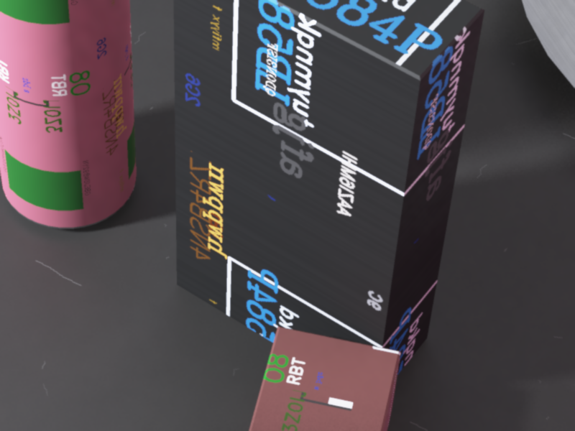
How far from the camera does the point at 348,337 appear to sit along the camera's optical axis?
0.654 m

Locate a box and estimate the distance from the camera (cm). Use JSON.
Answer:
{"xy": [320, 159], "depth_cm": 59.3}

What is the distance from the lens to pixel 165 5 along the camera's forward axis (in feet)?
2.617

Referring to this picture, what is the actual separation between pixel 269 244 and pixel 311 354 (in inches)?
1.63

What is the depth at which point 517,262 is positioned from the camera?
71.8 centimetres

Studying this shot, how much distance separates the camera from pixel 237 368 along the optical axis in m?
0.682

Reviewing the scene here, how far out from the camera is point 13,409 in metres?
0.667

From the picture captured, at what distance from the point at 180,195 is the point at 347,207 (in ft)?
0.270

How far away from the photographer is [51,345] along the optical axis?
685 millimetres

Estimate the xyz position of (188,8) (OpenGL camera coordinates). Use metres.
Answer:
(-0.031, 0.066, -0.582)

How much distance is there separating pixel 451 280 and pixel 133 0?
197mm

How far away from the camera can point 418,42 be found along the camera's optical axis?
54.5cm

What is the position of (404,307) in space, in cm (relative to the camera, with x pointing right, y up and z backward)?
(4.1, -3.2, -64.4)

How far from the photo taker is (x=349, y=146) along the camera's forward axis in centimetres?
57.9

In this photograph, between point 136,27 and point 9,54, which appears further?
point 136,27

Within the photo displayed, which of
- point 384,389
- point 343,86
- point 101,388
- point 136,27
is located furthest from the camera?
point 136,27

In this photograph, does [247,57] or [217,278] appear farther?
[217,278]

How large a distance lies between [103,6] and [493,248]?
0.626 ft
